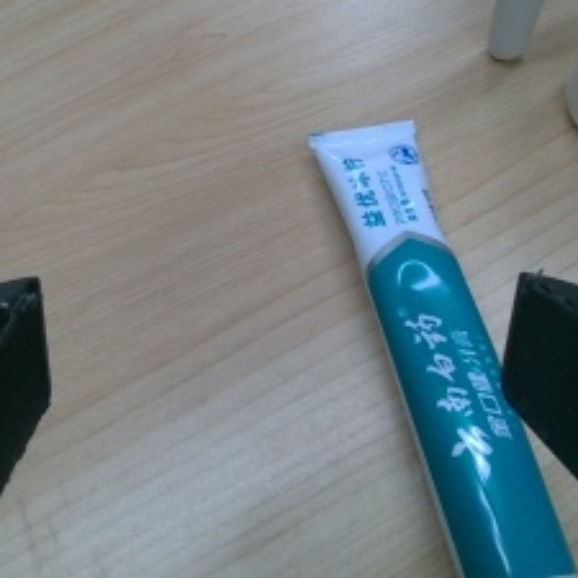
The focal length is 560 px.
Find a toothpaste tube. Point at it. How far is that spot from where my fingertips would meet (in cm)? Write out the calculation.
Where the fingertips would meet: pixel (266, 309), depth: about 11.4 cm
Toothpaste tube: pixel (497, 509), depth: about 15.1 cm
Forward = object depth - fingertip depth = 15.1 - 11.4 = 3.7 cm
Right of the fingertips: about 6.6 cm
Down from the fingertips: about 5.7 cm
Total distance = sqrt(forward^2 + right^2 + down^2) = sqrt(3.7^2 + 6.6^2 + 5.7^2) = 9.5 cm
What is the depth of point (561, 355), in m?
0.08
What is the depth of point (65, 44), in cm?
32.2
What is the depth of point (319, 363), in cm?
20.7
